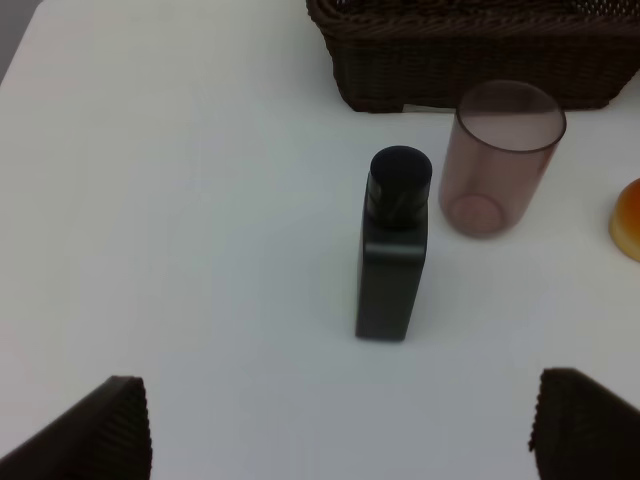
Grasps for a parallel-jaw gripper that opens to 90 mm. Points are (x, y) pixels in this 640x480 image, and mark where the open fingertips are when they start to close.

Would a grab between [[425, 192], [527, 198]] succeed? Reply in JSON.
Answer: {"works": false, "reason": "finger_hits_object"}

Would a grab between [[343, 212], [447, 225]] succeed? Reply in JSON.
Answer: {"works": true}

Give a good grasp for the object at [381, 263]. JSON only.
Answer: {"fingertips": [[344, 217], [448, 219]]}

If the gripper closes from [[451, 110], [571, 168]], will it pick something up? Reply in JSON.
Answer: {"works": true}

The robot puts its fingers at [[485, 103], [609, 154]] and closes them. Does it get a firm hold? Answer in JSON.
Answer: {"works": false, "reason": "slips"}

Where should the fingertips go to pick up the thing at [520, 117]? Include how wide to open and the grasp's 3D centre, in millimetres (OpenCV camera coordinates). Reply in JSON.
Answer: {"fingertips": [[434, 129], [568, 168]], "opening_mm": 88, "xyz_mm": [114, -62, 396]}

